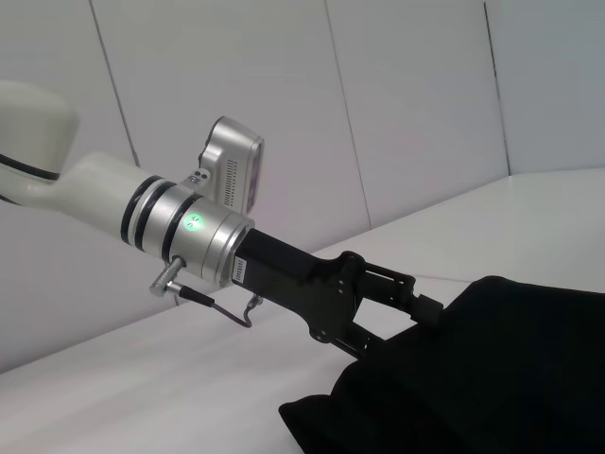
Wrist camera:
Input: what depth is point (511, 93) at
(A) 2394 millimeters
(B) 1157 millimeters
Output: B
Input: What's the camera depth reading for point (434, 333)?
(A) 655 millimeters
(B) 396 millimeters
Output: B
Input: How far is point (343, 232) from me, looking through this camera?
(A) 1527 millimeters
(B) 673 millimeters
(C) 447 millimeters
(D) 1014 millimeters
Output: D
Input: Measure the straight-line distance from point (531, 270) to point (438, 68).
(A) 594 millimeters
(B) 1076 millimeters
Output: A
Input: Which of point (531, 270) and point (447, 112) is at the greater distance from the camera?
(A) point (531, 270)
(B) point (447, 112)
Output: B
